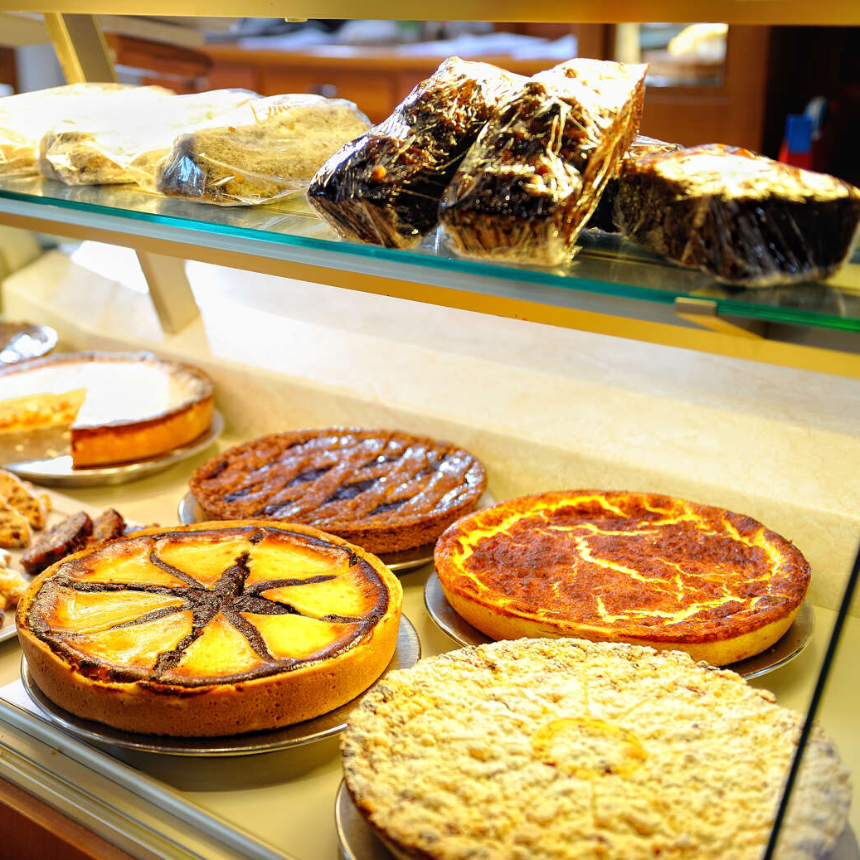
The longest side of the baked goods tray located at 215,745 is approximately 0.9 feet.
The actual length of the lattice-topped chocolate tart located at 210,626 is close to 1.0 feet.
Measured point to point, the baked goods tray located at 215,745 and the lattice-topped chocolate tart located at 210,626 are 0.4 feet apart.
